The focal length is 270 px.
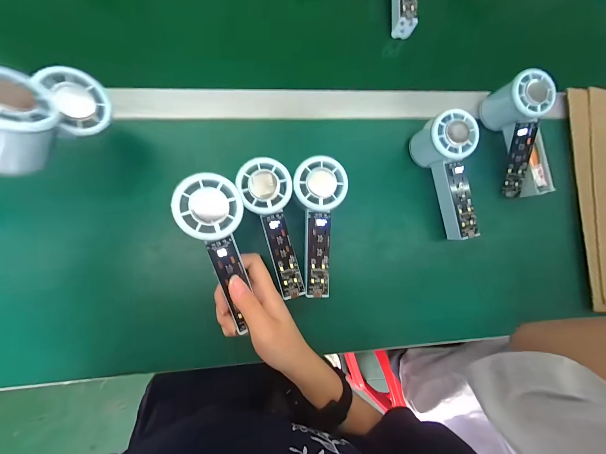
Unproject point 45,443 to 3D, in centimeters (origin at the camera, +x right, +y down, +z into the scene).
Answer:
(-85.5, 72.0, 88.1)

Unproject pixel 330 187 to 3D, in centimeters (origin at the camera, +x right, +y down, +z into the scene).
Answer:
(3.0, -4.3, 28.4)

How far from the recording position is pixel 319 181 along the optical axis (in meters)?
0.283

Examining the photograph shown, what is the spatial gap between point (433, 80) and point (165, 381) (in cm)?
118.2

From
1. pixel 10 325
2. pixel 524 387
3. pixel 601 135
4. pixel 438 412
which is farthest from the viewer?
pixel 438 412

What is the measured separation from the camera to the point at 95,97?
0.260 metres

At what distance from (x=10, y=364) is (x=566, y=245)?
0.727m

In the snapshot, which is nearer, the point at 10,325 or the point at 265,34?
the point at 10,325

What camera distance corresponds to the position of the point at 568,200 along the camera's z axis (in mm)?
357

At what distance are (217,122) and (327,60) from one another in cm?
33.9

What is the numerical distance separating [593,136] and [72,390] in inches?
58.97

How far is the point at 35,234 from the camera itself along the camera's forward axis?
0.346m

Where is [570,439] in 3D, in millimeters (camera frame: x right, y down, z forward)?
(199, 158, 197)

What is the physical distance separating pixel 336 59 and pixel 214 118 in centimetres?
34.0

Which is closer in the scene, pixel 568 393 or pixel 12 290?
pixel 568 393

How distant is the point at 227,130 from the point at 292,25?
366mm

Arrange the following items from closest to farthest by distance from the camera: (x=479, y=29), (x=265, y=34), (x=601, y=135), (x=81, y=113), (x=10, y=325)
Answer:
(x=81, y=113)
(x=10, y=325)
(x=601, y=135)
(x=265, y=34)
(x=479, y=29)

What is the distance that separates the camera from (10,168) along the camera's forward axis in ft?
0.706

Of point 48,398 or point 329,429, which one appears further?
point 48,398

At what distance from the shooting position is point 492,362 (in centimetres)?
25.3

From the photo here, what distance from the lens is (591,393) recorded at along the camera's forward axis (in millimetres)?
196

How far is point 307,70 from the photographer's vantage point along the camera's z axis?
2.070 ft

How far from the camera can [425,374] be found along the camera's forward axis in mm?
459
